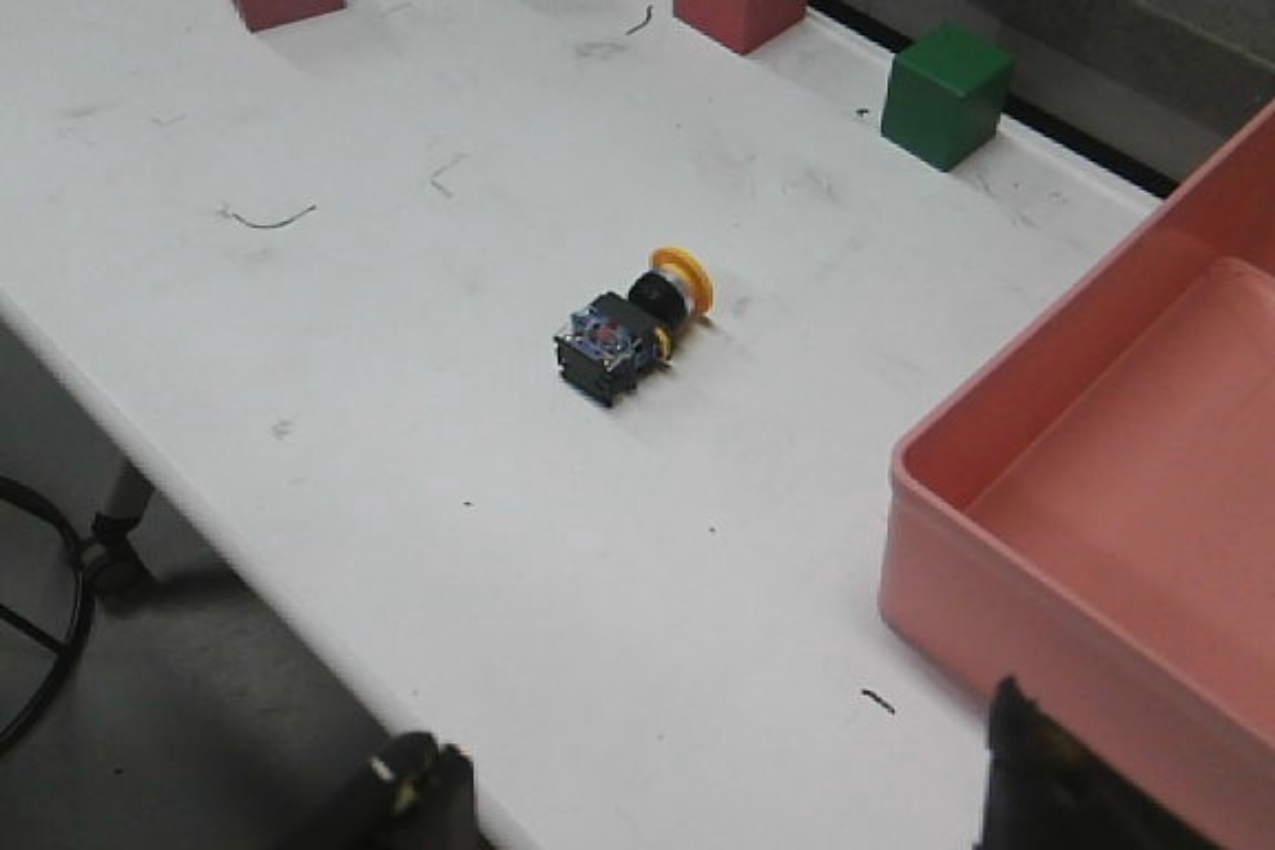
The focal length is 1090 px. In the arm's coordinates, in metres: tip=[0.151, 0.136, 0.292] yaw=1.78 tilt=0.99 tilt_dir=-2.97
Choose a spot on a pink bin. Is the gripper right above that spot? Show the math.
Pink bin: at (1154, 519)
Where the gripper would land: below the image
Error right in the image ≈ 0.203 m
Error up in the image ≈ 0.230 m
Image right, in the arm's axes = (cos(yaw), sin(yaw)) = (cos(1.78), sin(1.78)) = (-0.208, 0.978)
Image up, in the arm's axes = (-sin(yaw), cos(yaw)) = (-0.978, -0.208)
Move = error right × image right + error up × image up = 0.203 × (-0.208, 0.978) + 0.230 × (-0.978, -0.208) = (-0.267, 0.151) m
New position = tip + move = (0.151, 0.136) + (-0.267, 0.151) = (-0.116, 0.287) m
Length of the move = √((-0.267)² + 0.151²) = 0.307 m
Lined up (within 0.02 m)? 0.307 ≥ 0.02, so no
